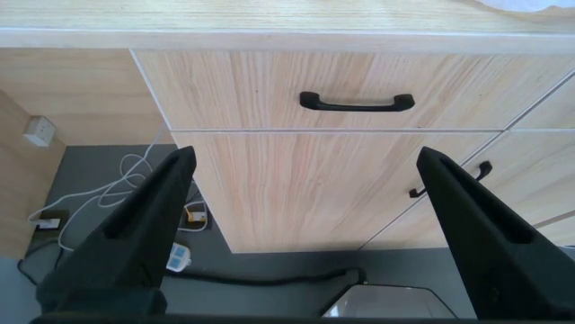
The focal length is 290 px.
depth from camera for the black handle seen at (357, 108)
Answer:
Roughly 36 centimeters
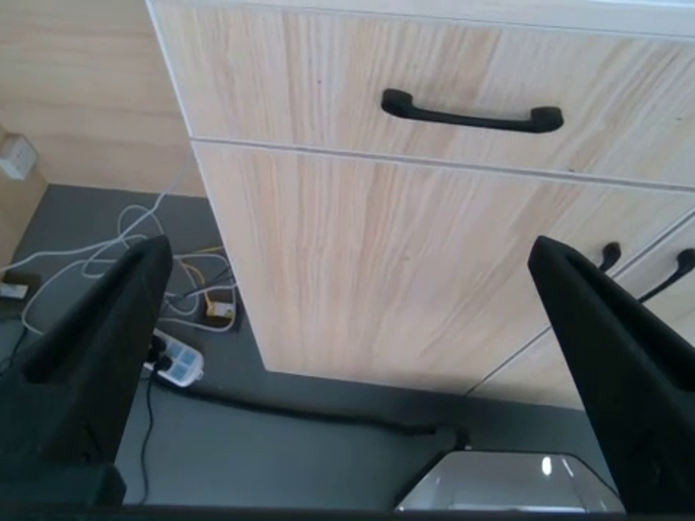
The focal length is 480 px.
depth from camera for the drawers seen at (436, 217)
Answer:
Roughly 53 centimeters
